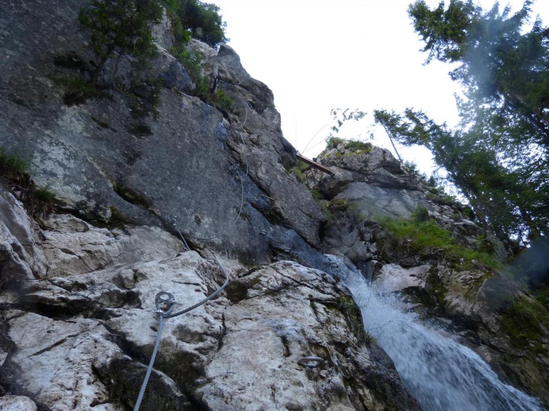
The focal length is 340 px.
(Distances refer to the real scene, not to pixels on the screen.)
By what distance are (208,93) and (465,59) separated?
1023cm

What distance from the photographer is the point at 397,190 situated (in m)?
15.1

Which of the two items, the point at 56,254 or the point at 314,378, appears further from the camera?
the point at 56,254

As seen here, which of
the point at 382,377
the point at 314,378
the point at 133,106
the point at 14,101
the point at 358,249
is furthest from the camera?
the point at 358,249

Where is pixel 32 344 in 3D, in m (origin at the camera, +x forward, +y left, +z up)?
(2.81, 2.01, -1.16)

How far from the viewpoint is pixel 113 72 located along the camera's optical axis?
695cm

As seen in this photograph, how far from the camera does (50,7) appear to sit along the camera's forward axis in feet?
21.9

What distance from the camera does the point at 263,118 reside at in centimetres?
1225

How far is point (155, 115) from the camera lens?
7.34 metres

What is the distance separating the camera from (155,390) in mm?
2814

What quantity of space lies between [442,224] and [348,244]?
4.36 metres

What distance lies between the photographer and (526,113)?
1162 centimetres

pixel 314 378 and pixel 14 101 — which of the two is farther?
pixel 14 101

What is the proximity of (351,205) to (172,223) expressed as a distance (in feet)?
28.7

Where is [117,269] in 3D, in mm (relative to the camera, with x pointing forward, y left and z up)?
(4207, 1947, -801)

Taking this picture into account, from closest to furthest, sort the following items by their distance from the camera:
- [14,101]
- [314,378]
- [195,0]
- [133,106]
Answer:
1. [314,378]
2. [14,101]
3. [133,106]
4. [195,0]

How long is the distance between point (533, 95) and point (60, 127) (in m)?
12.7

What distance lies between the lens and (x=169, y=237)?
596 centimetres

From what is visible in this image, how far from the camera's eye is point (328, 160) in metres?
16.9

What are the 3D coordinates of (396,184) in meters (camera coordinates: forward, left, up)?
(15.21, -5.46, 0.95)

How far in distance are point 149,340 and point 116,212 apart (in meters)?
2.96

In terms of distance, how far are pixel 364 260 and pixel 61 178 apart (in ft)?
29.6

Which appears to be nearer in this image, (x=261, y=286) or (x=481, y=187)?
(x=261, y=286)
